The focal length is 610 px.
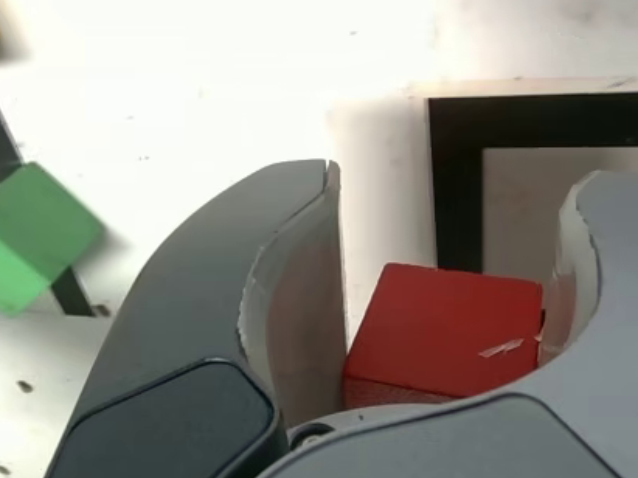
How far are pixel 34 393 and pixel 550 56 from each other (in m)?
0.335

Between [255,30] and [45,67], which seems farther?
[45,67]

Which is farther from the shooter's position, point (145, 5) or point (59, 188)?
point (59, 188)

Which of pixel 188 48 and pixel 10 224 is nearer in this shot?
pixel 188 48

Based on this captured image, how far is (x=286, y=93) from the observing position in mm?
206

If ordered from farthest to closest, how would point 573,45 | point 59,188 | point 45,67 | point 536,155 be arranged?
point 59,188
point 45,67
point 536,155
point 573,45

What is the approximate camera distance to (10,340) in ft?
1.108

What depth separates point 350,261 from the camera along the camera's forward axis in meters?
0.241

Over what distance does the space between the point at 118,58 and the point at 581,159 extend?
0.162 metres

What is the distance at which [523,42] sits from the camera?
176 millimetres

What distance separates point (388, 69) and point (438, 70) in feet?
0.052

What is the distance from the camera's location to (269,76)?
20.4 centimetres

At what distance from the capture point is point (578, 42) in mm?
172

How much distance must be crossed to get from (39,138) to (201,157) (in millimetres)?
71

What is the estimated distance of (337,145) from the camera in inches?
8.36

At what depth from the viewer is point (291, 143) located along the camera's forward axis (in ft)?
0.712

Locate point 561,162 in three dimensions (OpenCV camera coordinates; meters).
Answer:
(0.079, -0.025, 0.194)

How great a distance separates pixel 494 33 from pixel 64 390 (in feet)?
0.996

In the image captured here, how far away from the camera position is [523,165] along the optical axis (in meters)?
0.198

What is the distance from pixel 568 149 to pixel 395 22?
69 millimetres

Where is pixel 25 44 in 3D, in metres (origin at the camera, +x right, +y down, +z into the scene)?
(-0.108, -0.072, 0.222)

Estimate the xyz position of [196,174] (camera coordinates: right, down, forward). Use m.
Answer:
(-0.047, -0.025, 0.236)

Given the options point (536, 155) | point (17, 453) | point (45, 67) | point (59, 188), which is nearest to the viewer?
point (536, 155)
